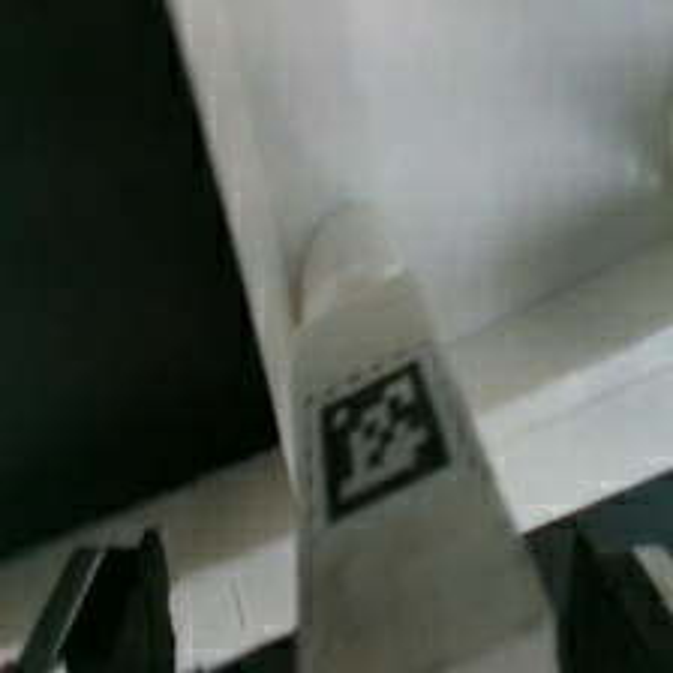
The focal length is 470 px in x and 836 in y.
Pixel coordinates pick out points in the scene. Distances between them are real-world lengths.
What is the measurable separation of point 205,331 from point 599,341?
0.115 m

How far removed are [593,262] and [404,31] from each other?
7.3cm

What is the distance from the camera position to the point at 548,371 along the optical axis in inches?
5.23

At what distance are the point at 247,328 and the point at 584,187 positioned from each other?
0.344 ft

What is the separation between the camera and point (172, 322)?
0.146 meters

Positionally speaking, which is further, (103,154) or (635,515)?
(635,515)

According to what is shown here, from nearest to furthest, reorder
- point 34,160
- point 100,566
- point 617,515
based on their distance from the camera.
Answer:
point 100,566 → point 34,160 → point 617,515

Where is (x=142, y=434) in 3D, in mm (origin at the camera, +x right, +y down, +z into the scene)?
(-64, 19, 154)

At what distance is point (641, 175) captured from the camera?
0.143 meters

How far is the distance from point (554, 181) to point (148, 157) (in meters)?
0.117

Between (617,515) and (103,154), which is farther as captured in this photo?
(617,515)

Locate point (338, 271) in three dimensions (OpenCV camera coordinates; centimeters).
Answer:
(-0.1, -0.9, 12.8)

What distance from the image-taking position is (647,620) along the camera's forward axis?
6.9 centimetres

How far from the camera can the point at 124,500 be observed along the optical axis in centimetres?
16.0

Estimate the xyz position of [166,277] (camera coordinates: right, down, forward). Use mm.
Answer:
(-52, -9, 142)

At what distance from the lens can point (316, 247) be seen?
138 millimetres

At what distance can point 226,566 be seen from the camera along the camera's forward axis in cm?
12.1

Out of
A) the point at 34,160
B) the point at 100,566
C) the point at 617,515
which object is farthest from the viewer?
the point at 617,515

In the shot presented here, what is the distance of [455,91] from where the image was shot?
0.438 feet

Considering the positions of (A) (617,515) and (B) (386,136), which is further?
(A) (617,515)

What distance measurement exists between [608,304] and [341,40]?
0.088m

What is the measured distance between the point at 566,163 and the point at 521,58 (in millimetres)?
24

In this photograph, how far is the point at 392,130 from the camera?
0.135 m
